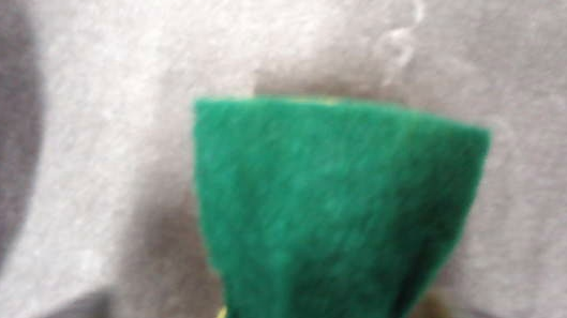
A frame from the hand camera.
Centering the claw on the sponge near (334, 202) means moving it 1.3 cm to the right and 3.7 cm up.
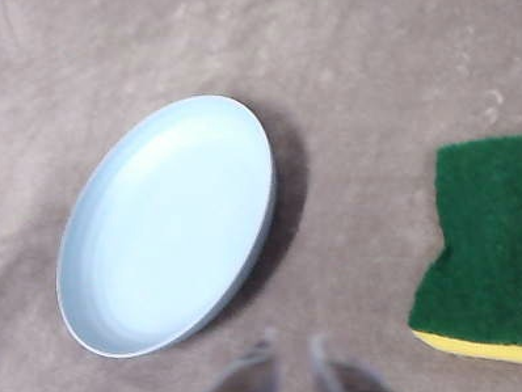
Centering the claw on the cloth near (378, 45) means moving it 5.6 cm to the right and 4.7 cm up.
